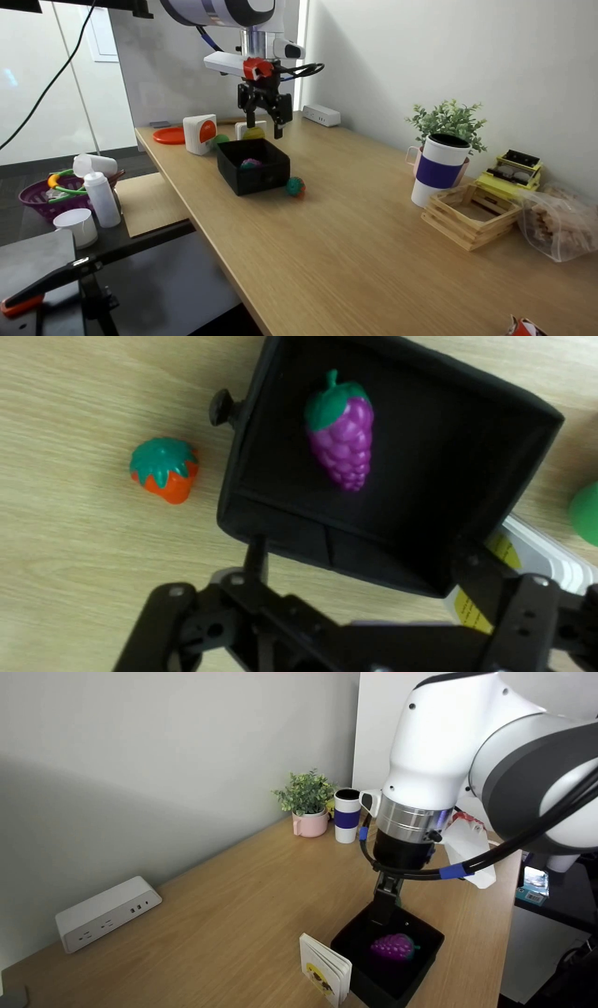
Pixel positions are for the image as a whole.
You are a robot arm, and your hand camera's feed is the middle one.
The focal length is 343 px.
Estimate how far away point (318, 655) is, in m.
0.077
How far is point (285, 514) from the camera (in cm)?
25.4
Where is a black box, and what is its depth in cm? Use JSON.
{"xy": [280, 525], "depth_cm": 23.0}
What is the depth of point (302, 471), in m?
0.256
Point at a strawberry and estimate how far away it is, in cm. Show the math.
Location: (165, 471)
Edges: (153, 493), (174, 438)
Size in the image = √((174 − 153)² + (493 − 438)²) = 59 px
Physical size ≈ 4.0 cm
Distance = focal length × physical size / size in the image = 343 × 4.0 / 59 = 23.3 cm
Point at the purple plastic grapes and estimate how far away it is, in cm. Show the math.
Location: (345, 445)
Edges: (335, 481), (340, 384)
Size in the image = √((340 − 335)² + (481 − 384)²) = 97 px
Physical size ≈ 6.1 cm
Distance = focal length × physical size / size in the image = 343 × 6.1 / 97 = 21.6 cm
